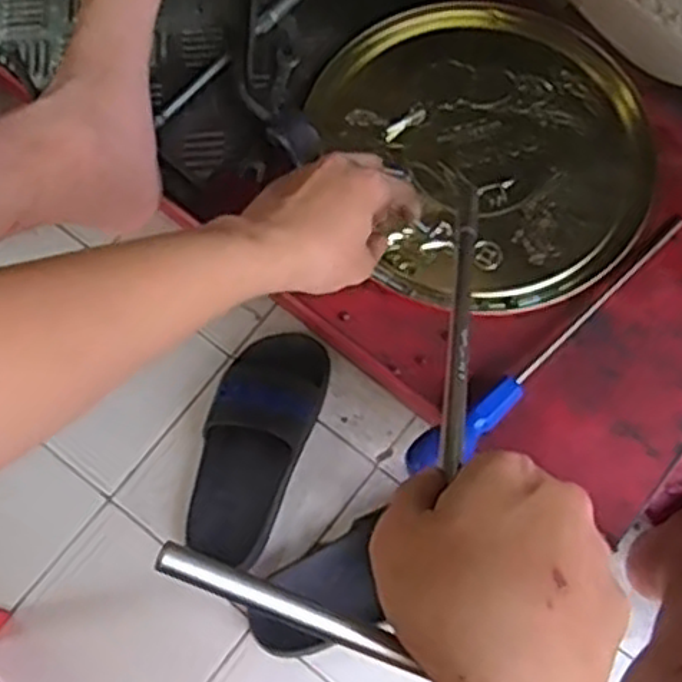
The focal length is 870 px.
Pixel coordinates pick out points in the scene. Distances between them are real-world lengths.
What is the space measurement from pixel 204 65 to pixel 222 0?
3.12 inches

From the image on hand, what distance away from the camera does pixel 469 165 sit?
66.2 cm

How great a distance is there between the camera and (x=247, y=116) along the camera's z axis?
66.8 centimetres

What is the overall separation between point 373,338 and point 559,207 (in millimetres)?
174

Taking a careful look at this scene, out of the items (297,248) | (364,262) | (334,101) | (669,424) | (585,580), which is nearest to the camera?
(585,580)

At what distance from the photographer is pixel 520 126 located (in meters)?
0.672

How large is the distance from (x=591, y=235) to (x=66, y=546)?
1.963 ft

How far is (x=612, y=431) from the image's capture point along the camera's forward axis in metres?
0.596

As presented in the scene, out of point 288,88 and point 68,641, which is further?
point 68,641

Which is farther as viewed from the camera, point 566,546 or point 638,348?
point 638,348

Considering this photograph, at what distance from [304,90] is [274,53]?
4.1 centimetres

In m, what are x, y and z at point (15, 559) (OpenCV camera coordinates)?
(-0.325, 0.218, 0.864)

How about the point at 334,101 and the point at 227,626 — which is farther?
the point at 227,626

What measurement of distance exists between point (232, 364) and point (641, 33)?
0.608 metres

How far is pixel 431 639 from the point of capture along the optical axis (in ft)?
0.825

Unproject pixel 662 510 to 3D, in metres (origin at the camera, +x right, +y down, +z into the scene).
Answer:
(0.274, 0.145, 0.739)

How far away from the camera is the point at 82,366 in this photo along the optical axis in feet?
1.156

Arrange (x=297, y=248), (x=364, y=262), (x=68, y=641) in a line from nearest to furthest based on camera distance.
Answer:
(x=297, y=248) → (x=364, y=262) → (x=68, y=641)

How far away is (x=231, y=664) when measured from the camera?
84.4 cm

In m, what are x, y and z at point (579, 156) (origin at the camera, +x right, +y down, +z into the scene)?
(0.182, -0.140, 0.665)

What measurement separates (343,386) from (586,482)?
0.398 m

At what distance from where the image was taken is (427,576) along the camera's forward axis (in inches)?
10.43

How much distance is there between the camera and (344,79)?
26.93 inches
